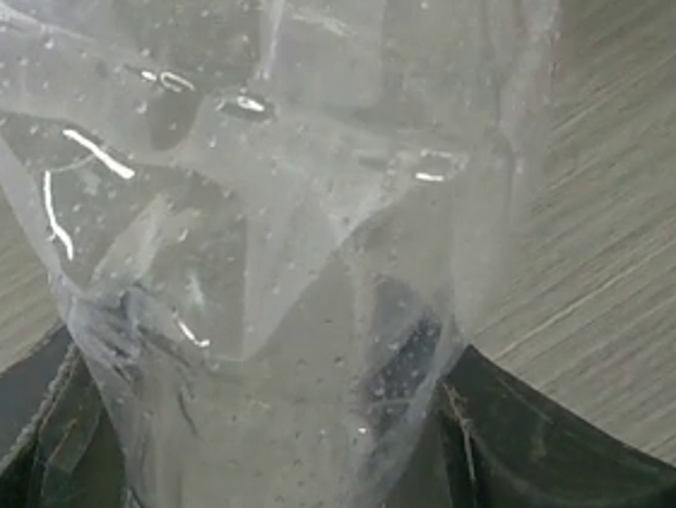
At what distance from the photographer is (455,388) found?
10.1 cm

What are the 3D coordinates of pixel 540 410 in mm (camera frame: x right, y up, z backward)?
(20, -15, -96)

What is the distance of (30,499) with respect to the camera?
2.92 inches

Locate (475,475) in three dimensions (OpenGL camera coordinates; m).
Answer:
(0.011, -0.018, -0.080)

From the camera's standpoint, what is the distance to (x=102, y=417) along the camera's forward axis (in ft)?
0.323

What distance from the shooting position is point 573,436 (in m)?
0.089

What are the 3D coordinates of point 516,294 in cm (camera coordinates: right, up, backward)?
(6.2, -1.4, -33.9)

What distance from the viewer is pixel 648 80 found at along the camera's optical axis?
36.5cm

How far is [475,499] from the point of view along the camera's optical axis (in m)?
0.077

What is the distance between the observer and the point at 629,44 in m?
0.377

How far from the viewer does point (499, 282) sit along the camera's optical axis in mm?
342

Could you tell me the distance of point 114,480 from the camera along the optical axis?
0.106m
